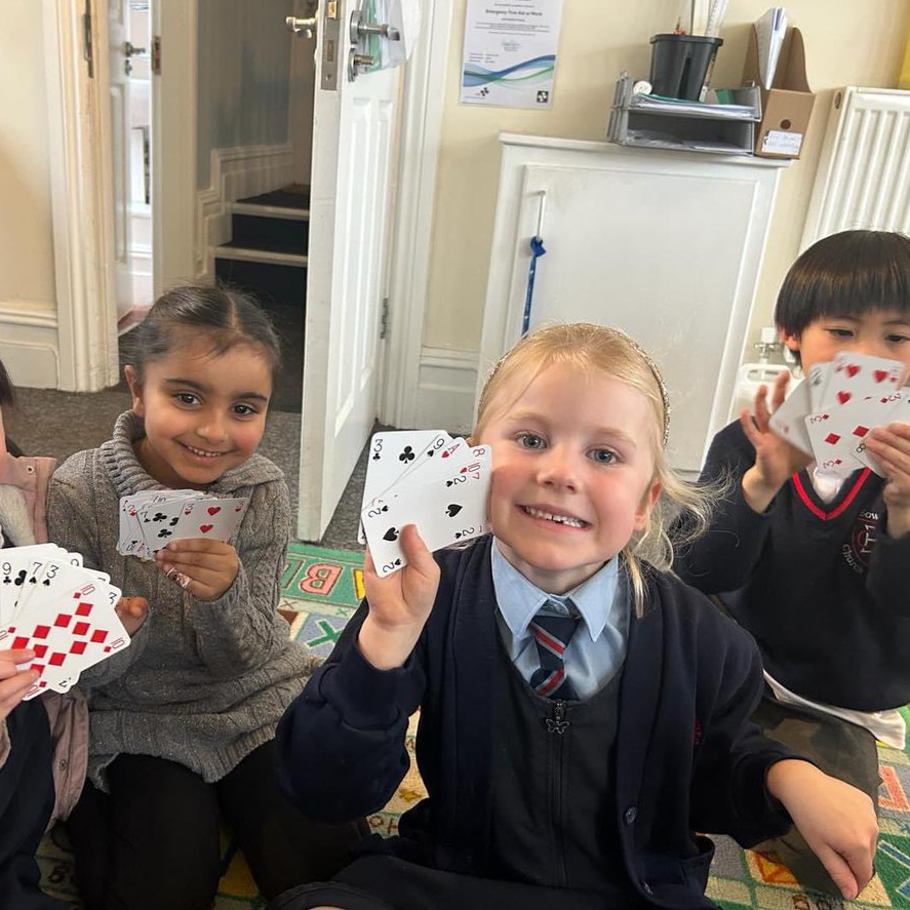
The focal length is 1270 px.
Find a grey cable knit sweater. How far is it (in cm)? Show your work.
Position in the image: (185, 637)
Edges: (129, 411), (222, 774)
Apparent size = √((222 − 129)² + (774 − 411)²) = 375 px
Physical size ≈ 38.6 cm
Depth = focal length × physical size / apparent size = 1270 × 38.6 / 375 = 130.7 cm
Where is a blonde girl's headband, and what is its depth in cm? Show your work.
Position in the image: (648, 366)
Edges: (504, 354), (668, 391)
Apparent size = √((668 − 504)² + (391 − 354)²) = 168 px
Physical size ≈ 15.0 cm
Depth = focal length × physical size / apparent size = 1270 × 15.0 / 168 = 113.4 cm
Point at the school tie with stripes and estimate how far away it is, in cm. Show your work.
Position in the image: (553, 654)
Edges: (551, 612), (553, 697)
Apparent size = √((553 − 551)² + (697 − 612)²) = 85 px
Physical size ≈ 7.2 cm
Depth = focal length × physical size / apparent size = 1270 × 7.2 / 85 = 107.6 cm
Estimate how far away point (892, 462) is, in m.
1.26
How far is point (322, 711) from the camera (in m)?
1.02
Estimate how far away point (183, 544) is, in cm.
120.8
